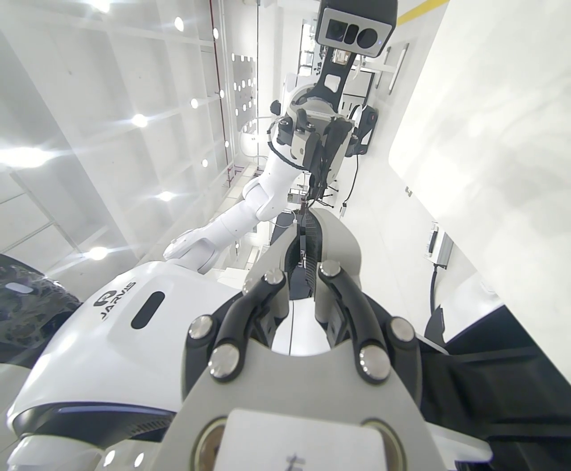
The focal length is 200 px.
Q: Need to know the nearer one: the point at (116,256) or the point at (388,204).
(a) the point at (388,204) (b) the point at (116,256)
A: a
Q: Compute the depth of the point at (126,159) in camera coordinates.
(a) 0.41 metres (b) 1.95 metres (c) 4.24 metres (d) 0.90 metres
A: c
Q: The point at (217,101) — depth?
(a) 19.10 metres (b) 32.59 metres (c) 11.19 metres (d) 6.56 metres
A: d
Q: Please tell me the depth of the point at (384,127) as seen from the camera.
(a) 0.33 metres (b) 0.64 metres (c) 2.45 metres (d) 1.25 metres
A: c
